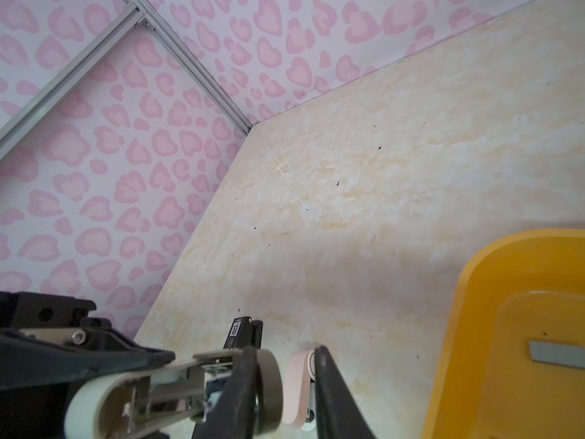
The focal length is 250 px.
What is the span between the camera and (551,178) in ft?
0.774

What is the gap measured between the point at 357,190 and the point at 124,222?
0.592 meters

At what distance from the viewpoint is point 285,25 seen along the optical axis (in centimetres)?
54.9

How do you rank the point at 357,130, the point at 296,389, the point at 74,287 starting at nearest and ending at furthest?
the point at 296,389, the point at 357,130, the point at 74,287

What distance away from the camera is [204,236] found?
1.993ft

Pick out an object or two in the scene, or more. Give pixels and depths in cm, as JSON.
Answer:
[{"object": "white stapler", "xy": [90, 406], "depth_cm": 8.0}]

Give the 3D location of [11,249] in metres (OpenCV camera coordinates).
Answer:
(-0.577, 0.057, 0.482)

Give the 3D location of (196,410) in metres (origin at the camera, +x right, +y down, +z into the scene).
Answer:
(-0.041, 0.077, 0.104)

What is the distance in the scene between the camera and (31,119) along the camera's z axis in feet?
1.575

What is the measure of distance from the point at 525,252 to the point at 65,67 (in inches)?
31.90

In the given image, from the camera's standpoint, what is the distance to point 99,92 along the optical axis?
1.919 ft

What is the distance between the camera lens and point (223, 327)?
0.396 m

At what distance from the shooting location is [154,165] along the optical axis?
0.673 metres

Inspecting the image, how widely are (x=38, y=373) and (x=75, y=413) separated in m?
0.025

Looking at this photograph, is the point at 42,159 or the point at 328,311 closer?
the point at 328,311

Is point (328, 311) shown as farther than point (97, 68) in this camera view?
No

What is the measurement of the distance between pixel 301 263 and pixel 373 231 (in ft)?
0.370

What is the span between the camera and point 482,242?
242 millimetres
